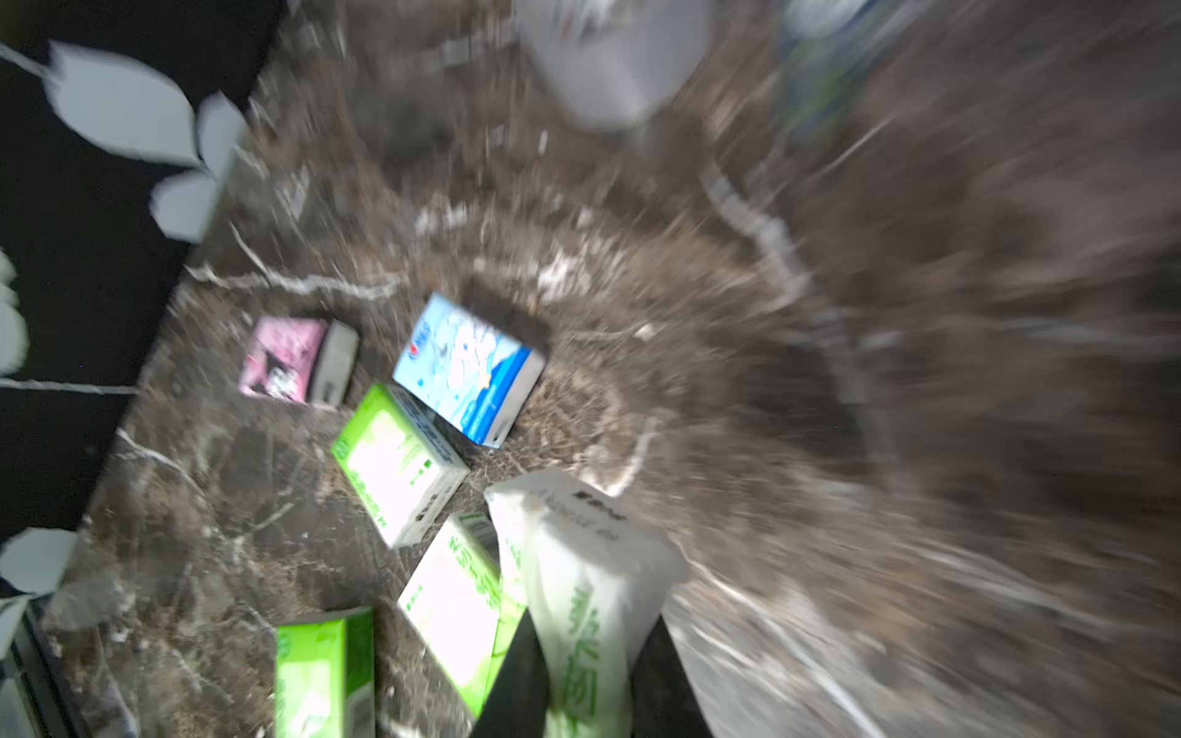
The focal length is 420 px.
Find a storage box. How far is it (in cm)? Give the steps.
Pixel: (400, 462)
Edge pixels: (356, 412), (435, 516)
Size in pixels = √((435 - 356)² + (516 - 412)²) = 131 px
Physical size ≈ 7.5 cm
Distance from the camera = focal length · physical size / size in pixels = 420 · 7.5 / 131 = 24.0 cm
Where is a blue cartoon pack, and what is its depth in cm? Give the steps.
Pixel: (465, 367)
Edge pixels: (410, 342), (522, 405)
Size in pixels = √((522 - 410)² + (405 - 342)²) = 129 px
Physical size ≈ 7.5 cm
Distance from the camera = focal length · physical size / size in pixels = 420 · 7.5 / 129 = 24.4 cm
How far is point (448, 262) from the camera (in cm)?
27.6
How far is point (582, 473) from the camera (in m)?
0.22
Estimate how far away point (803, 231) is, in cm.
19.4
